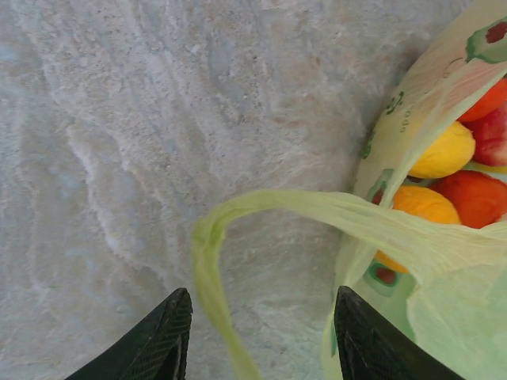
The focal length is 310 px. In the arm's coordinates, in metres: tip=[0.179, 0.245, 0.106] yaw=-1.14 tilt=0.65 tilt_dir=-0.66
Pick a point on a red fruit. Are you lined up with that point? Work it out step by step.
Red fruit: at (488, 130)
Spot straight below the gripper: (164, 228)
Gap right in the picture ≈ 0.272 m
Gap up in the picture ≈ 0.055 m
Picture right, in the arm's axes = (cos(yaw), sin(yaw)) = (cos(-1.14), sin(-1.14)) = (0.418, -0.909)
Picture up, in the arm's axes = (-sin(yaw), cos(yaw)) = (0.909, 0.418)
Move = gap right · picture right + gap up · picture up = 0.272 · (0.418, -0.909) + 0.055 · (0.909, 0.418) = (0.164, -0.224) m
New position = tip + move = (0.179, 0.245) + (0.164, -0.224) = (0.343, 0.021) m
Distance to move = √(0.164² + (-0.224)²) = 0.278 m
Lined up (within 0.02 m)? 0.278 ≥ 0.02, so no
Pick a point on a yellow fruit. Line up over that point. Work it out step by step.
Yellow fruit: at (451, 152)
Spot straight below the gripper: (164, 228)
Gap right in the picture ≈ 0.217 m
Gap up in the picture ≈ 0.038 m
Picture right, in the arm's axes = (cos(yaw), sin(yaw)) = (cos(-1.14), sin(-1.14)) = (0.418, -0.909)
Picture up, in the arm's axes = (-sin(yaw), cos(yaw)) = (0.909, 0.418)
Move = gap right · picture right + gap up · picture up = 0.217 · (0.418, -0.909) + 0.038 · (0.909, 0.418) = (0.125, -0.181) m
New position = tip + move = (0.179, 0.245) + (0.125, -0.181) = (0.304, 0.064) m
Distance to move = √(0.125² + (-0.181)²) = 0.220 m
Lined up before moving (within 0.02 m)? 0.220 ≥ 0.02, so no
